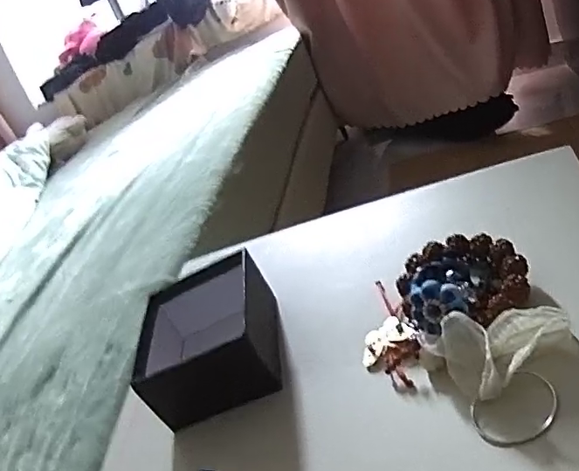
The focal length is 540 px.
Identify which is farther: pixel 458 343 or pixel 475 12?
pixel 475 12

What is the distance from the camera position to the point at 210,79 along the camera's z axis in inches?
62.81

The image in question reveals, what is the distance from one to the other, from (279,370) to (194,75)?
1.583 meters

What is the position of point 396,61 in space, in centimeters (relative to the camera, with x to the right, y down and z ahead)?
(28.6, -51.4, 150.9)

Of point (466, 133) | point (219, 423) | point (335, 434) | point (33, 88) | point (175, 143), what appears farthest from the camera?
point (33, 88)

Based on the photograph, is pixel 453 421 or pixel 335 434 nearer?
pixel 453 421

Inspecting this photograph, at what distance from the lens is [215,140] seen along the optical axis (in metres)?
1.035

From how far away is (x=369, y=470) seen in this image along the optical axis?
0.966ft

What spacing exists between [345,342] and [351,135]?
160.4 cm

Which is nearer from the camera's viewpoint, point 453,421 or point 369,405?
point 453,421

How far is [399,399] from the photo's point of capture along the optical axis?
12.97 inches

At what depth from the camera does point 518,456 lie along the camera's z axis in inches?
9.86

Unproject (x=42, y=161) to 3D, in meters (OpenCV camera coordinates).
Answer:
(-0.885, -0.282, 1.751)

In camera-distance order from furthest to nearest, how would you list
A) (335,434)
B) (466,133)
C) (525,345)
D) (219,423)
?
(466,133) > (219,423) > (335,434) > (525,345)

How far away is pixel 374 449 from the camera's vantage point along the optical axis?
306mm

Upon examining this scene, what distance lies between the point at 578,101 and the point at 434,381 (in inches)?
57.58

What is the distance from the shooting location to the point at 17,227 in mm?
1441

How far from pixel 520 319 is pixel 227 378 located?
0.212 meters

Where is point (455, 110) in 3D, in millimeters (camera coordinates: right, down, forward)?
(456, -368, 1475)

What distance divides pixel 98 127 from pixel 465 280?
1962mm

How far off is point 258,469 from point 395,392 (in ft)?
0.350

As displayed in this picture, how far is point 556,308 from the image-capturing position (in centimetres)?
32.1

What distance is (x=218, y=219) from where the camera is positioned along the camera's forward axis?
2.654 ft
